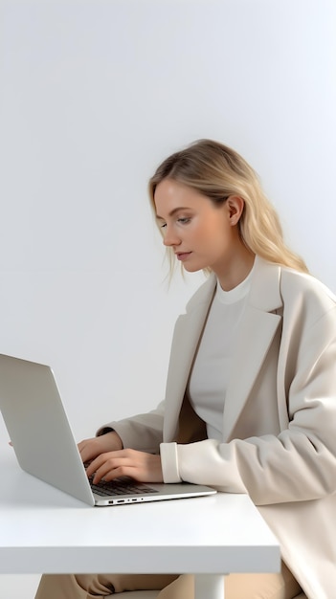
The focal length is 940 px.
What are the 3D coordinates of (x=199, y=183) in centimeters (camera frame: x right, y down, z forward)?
(7, -26, 207)

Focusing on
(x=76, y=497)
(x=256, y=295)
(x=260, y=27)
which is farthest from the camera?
(x=260, y=27)

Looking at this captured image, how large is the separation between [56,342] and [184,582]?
233cm

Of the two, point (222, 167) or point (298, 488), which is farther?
point (222, 167)

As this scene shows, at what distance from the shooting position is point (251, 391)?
1.87 m

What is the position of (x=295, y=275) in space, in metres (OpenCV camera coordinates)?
(0.26, -0.05, 1.94)

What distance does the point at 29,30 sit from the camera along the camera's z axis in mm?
3814

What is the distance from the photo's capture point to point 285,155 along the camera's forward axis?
381cm

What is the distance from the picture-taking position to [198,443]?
1.66 meters

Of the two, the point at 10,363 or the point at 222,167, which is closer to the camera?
the point at 10,363

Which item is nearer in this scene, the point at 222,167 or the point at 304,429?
the point at 304,429

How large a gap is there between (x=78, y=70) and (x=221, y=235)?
6.47ft

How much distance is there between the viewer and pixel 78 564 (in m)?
1.17

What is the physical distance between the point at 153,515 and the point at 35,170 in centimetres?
264

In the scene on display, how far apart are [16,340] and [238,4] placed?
1.64 m

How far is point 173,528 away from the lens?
128cm

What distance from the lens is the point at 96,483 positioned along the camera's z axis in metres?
1.65

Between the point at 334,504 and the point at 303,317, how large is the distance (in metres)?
0.37

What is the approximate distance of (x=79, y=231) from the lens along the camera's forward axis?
3.82 metres

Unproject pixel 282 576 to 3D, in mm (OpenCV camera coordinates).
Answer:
(207, 500, 1691)

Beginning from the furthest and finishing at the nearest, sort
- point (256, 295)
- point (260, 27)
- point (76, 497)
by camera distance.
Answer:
point (260, 27), point (256, 295), point (76, 497)

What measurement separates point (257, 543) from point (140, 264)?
2712mm

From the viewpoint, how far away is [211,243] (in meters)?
2.06
